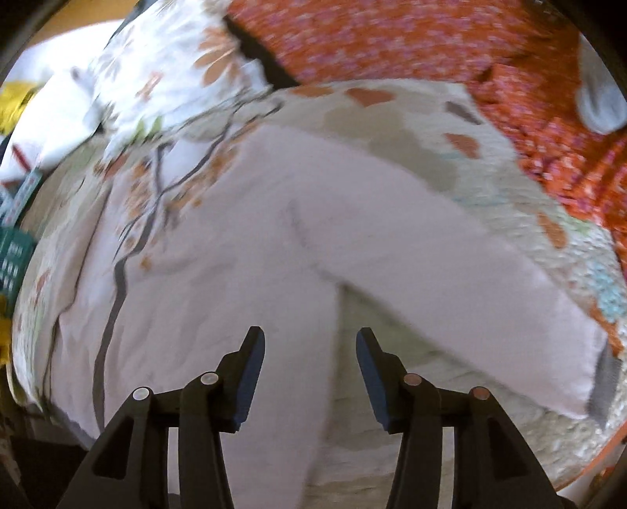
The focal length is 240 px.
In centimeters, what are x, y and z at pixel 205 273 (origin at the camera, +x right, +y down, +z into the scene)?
(-8.5, 0.4, 18.3)

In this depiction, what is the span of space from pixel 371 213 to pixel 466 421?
175mm

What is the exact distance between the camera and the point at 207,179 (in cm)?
24.6

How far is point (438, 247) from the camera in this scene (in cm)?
18.1

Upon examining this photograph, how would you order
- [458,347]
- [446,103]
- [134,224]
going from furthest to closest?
[446,103]
[134,224]
[458,347]

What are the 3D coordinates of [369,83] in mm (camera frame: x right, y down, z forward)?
(116, -360, 355)

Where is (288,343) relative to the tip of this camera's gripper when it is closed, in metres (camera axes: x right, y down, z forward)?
(-0.015, 0.013, 0.024)

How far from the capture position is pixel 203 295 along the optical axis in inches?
6.87

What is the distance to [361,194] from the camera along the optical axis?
21.2cm

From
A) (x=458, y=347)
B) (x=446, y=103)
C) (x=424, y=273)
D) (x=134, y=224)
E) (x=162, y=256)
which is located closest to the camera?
(x=458, y=347)

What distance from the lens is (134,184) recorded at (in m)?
0.303

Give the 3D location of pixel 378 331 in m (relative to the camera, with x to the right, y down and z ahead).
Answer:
(0.046, 0.042, 0.153)

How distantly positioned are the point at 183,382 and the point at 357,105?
0.412 metres

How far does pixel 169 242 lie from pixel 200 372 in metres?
0.130

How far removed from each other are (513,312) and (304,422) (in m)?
0.179

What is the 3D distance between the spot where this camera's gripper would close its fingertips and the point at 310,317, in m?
0.031

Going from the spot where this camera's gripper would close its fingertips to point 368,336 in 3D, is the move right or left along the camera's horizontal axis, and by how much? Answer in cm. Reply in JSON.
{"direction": "right", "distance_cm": 2.6}

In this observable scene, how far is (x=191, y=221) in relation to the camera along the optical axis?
0.215 metres

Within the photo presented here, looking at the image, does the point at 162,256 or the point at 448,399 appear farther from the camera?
the point at 162,256

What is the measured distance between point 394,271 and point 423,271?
24 millimetres

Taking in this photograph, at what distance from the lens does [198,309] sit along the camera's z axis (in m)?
0.170

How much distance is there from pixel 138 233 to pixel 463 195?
0.374 meters

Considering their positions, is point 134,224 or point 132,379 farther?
point 134,224

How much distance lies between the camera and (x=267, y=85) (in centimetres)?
39.2

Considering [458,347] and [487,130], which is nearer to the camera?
[458,347]

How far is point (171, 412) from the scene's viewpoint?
6.3 centimetres

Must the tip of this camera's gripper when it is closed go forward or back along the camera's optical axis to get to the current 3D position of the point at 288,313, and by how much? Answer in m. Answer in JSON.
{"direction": "forward", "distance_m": 0.033}
